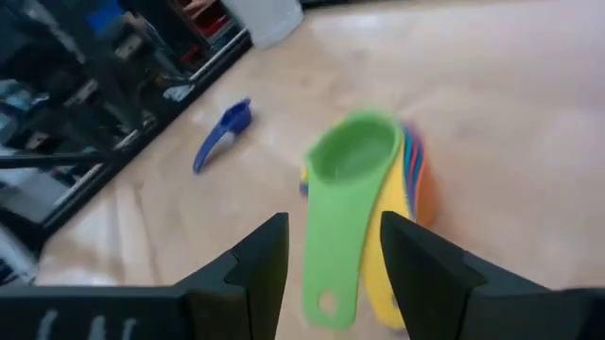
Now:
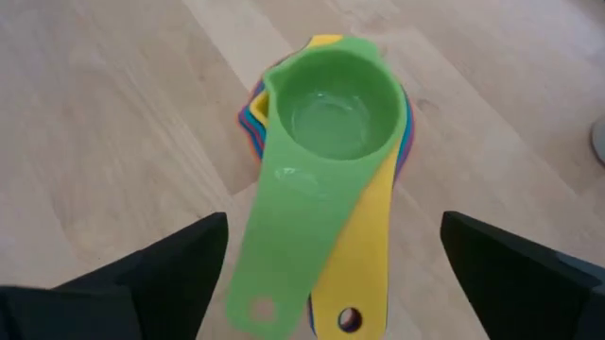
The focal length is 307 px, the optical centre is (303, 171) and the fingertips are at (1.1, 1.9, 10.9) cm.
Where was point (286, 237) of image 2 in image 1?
[328, 239]
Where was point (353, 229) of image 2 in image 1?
[378, 220]
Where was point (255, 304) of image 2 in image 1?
[321, 298]
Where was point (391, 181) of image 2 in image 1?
[402, 179]
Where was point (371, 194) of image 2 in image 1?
[386, 192]
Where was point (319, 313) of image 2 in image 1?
[375, 299]
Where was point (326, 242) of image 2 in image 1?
[356, 230]
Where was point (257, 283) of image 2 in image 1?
[318, 281]
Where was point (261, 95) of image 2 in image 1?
[305, 169]
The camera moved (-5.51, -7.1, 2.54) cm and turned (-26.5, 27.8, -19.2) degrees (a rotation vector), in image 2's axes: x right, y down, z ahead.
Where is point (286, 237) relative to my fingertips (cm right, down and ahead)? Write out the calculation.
Match in image 1: (328, 239)
Lens distortion: small
With the camera's turn undone = (328, 239) rotated by (26.5, -27.8, 19.2) degrees = (170, 71)
Shift in y = 71 - 237 = -166 px
Pixels from centre = 71 - 171 = -100 px
Depth = (focal length × move down - pixels from centre × move ahead) / shift = (307 × (-7.1) - (-100) × 2.54) / (-166) = (-2179.7 - (-254)) / (-166) = -1925.7 / (-166) = 11.6 cm
Right of the camera = (x - centre x) × depth / focal length = (286 - 303) × 11.6 / 307 = -0.6 cm
Down from the camera = (y - centre y) × depth / focal length = (237 - 171) × 11.6 / 307 = 2.5 cm
Offset = (right, down, depth) - fingertips = (-0.6, 2.5, 11.6) - (1.1, 1.9, 10.9) = (-1.7, 0.6, 0.7) cm
Between the fingers? yes
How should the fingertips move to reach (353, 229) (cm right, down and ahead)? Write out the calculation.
Match in image 1: (378, 220)
Lens distortion: small
With the camera's turn undone = (378, 220) rotated by (26.5, -27.8, 19.2) degrees = (230, 71)
Shift in y = 71 - 229 = -158 px
Pixels from centre = 71 - 171 = -100 px
Depth = (focal length × move down - pixels from centre × move ahead) / shift = (307 × (-7.1) - (-100) × 2.54) / (-158) = (-2179.7 - (-254)) / (-158) = -1925.7 / (-158) = 12.2 cm
Right of the camera = (x - centre x) × depth / focal length = (353 - 303) × 12.2 / 307 = 2.0 cm
Down from the camera = (y - centre y) × depth / focal length = (229 - 171) × 12.2 / 307 = 2.3 cm
Offset = (right, down, depth) - fingertips = (2.0, 2.3, 12.2) - (1.1, 1.9, 10.9) = (0.9, 0.4, 1.3) cm
Between the fingers? maybe
